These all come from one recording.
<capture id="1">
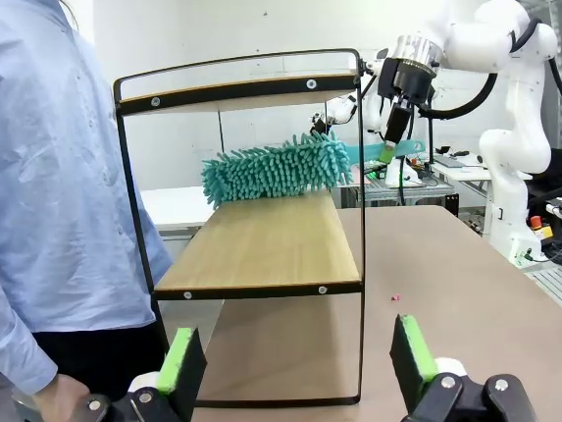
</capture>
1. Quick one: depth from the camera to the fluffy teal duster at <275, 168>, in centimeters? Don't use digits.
sixty-four centimetres
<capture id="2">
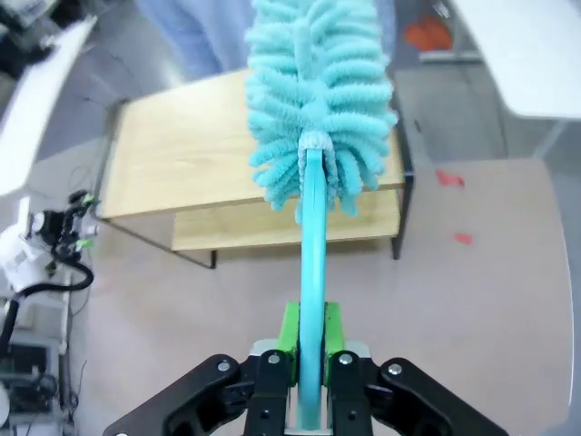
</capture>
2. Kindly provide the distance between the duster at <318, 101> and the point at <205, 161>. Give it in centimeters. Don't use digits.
twenty-eight centimetres
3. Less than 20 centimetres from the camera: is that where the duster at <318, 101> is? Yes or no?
yes
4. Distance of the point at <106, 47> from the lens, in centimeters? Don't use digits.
two hundred fifty centimetres
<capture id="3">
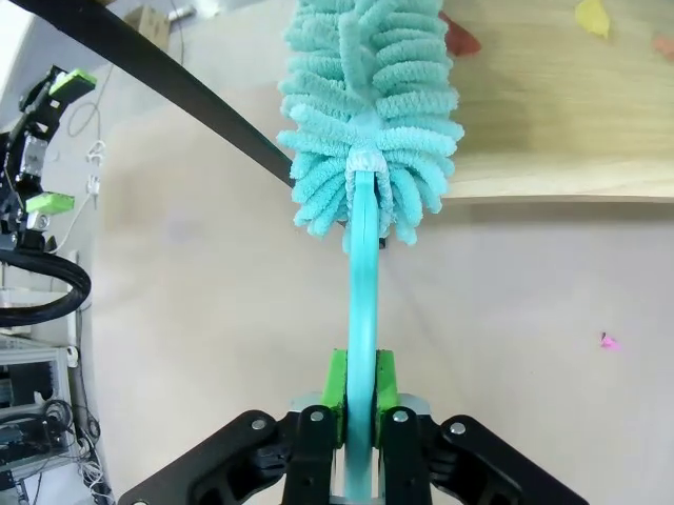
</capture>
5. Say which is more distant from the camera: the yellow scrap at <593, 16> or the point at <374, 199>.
the yellow scrap at <593, 16>
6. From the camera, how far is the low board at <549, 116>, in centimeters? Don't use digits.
eighteen centimetres
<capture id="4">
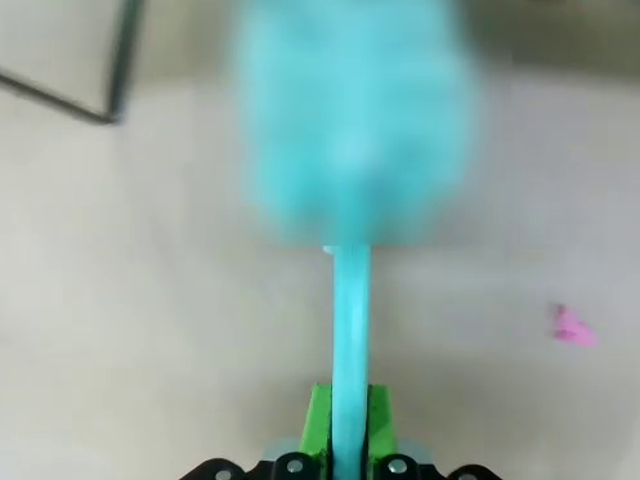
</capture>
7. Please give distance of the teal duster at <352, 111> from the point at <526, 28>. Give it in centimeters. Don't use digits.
thirteen centimetres
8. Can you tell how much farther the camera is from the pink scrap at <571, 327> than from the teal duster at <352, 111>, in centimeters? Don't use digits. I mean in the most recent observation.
six centimetres
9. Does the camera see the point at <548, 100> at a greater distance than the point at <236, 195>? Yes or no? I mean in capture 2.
yes
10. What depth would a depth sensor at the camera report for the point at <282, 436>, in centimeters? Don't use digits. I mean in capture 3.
ten centimetres
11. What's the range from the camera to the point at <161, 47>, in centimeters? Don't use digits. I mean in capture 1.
two hundred sixty-four centimetres
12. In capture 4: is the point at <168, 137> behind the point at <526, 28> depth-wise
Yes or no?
yes
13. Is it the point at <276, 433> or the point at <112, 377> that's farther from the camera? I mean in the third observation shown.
the point at <112, 377>
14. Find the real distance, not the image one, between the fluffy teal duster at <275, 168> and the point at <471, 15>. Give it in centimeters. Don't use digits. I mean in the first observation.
three hundred ninety-five centimetres
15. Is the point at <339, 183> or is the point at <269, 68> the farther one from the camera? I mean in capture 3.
the point at <269, 68>
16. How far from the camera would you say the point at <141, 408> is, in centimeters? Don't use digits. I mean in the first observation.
nine centimetres
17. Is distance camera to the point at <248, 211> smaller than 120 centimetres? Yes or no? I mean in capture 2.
yes
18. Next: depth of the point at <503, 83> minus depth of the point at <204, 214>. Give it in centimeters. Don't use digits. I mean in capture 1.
two hundred nine centimetres
